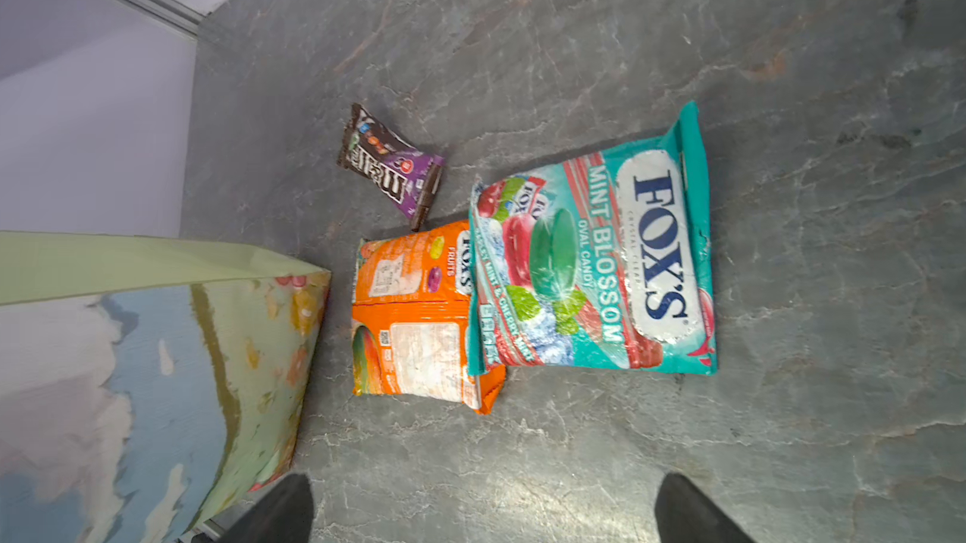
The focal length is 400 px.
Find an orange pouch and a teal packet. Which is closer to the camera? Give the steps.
Orange pouch: at (414, 275), depth ~ 30.1 cm
Teal packet: at (589, 230), depth ~ 22.9 cm
Depths: 22.9 < 30.1
Answer: teal packet
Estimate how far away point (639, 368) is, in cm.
22.5
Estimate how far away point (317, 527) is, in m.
0.392
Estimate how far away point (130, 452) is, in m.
0.243
